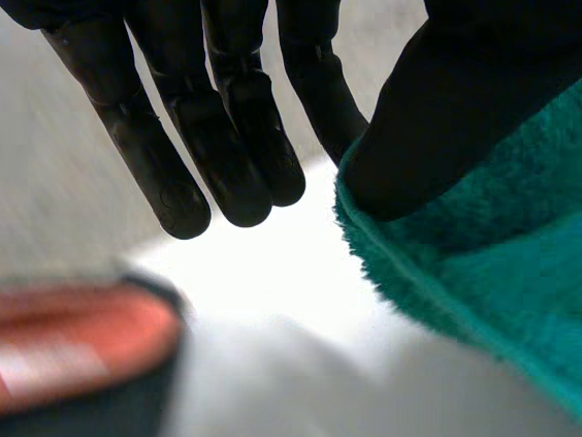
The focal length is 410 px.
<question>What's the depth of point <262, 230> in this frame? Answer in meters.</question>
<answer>approximately 0.501 m</answer>
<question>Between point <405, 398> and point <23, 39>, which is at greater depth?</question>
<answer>point <23, 39></answer>
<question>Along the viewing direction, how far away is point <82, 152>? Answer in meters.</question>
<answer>approximately 0.485 m</answer>
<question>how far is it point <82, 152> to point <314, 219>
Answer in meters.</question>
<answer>approximately 0.288 m</answer>
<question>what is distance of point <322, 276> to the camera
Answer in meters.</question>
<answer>approximately 0.326 m</answer>
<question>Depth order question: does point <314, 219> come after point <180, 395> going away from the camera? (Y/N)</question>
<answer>Y</answer>
